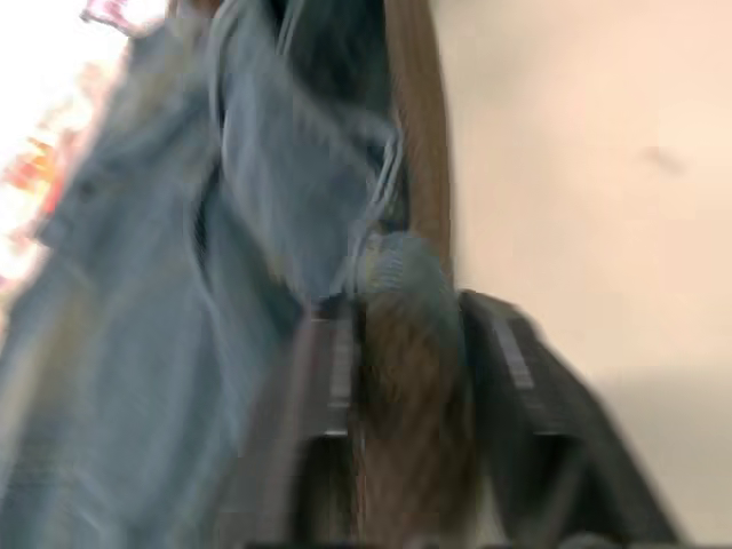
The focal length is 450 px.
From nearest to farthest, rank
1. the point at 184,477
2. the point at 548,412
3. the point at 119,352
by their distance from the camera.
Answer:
1. the point at 548,412
2. the point at 184,477
3. the point at 119,352

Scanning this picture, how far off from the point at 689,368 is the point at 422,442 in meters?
0.053

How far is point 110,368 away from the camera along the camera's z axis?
0.224 m

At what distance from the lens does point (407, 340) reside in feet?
0.253

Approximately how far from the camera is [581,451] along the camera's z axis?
0.197ft

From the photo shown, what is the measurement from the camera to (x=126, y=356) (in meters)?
0.220

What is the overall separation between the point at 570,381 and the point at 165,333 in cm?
18.5

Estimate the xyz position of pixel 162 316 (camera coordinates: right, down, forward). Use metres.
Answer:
(-0.093, 0.022, 0.212)

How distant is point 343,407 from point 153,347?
175 mm

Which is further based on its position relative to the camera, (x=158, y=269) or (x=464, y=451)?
(x=158, y=269)

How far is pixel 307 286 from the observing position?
0.123 metres

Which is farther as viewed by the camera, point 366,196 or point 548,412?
point 366,196

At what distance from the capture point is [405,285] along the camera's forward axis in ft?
0.273

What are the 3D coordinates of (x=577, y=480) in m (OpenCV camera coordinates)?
(0.030, 0.029, 0.061)

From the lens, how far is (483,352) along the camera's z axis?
0.075 meters

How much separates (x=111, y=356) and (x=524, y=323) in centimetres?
22.0

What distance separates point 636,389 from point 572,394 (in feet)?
0.099

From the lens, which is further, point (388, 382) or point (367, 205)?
point (367, 205)

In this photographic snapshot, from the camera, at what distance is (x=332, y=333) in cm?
7.2

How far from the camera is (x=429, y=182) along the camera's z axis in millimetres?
131

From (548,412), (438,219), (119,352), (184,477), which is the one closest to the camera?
(548,412)

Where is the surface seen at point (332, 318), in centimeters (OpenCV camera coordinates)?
(-0.5, 0.8, 7.7)

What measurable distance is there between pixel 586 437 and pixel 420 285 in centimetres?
3.7
